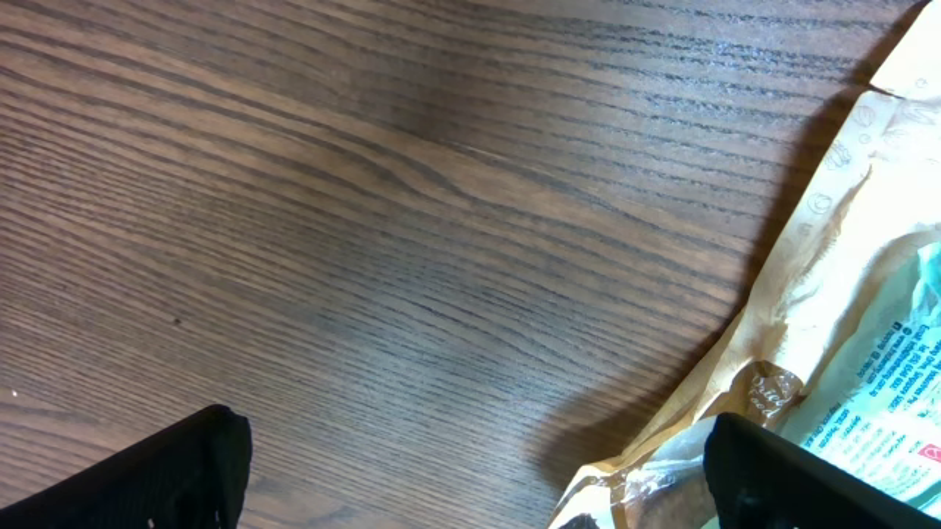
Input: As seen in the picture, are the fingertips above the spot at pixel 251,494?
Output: Yes.
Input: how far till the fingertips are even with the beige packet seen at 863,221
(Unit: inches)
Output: About 1.9 in.
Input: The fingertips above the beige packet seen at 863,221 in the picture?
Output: No.
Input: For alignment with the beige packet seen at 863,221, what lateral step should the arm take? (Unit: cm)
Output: 10.6 cm to the right to line up with the beige packet seen at 863,221.
